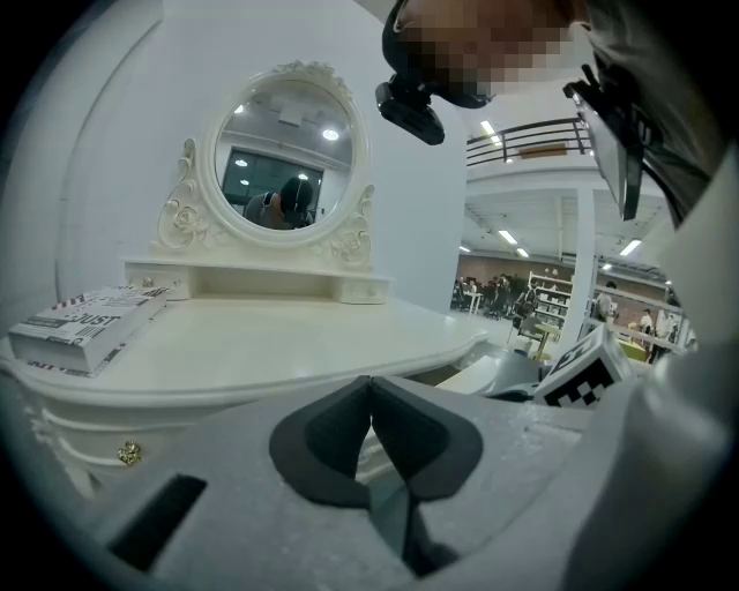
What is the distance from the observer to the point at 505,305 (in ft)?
15.393

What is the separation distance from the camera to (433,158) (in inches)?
30.24

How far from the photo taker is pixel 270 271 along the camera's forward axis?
385 mm

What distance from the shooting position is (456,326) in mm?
435

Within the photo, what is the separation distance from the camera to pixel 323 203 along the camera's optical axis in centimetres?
55.5

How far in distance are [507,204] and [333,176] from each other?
4158 millimetres

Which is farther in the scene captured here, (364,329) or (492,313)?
(492,313)

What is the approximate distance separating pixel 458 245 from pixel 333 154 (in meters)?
0.906

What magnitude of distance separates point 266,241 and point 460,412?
1.783 ft

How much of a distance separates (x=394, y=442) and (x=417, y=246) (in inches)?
32.45

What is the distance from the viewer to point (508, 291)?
15.271 feet

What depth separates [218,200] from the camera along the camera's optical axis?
0.343 m

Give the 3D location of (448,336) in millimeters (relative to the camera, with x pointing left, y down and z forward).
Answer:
(-161, 91, 344)

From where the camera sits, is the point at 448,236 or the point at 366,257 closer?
the point at 366,257

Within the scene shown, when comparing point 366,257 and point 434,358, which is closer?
point 434,358

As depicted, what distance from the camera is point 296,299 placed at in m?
0.469

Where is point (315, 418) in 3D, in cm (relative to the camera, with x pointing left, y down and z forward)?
(2.3, 5.2, 6.2)

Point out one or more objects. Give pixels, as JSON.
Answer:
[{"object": "oval mirror", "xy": [283, 157]}]
